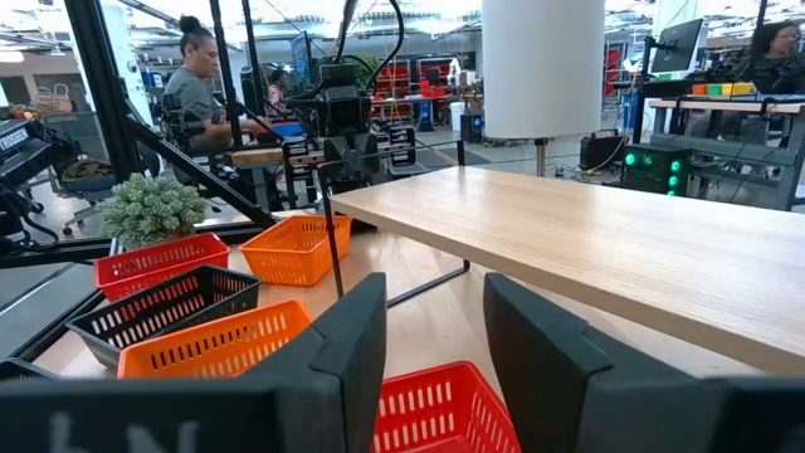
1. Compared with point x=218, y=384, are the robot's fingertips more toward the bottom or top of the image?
top
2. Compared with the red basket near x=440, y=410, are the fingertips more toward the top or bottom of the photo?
top
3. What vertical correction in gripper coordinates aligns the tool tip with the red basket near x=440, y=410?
16.6 cm down
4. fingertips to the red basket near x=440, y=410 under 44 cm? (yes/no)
yes
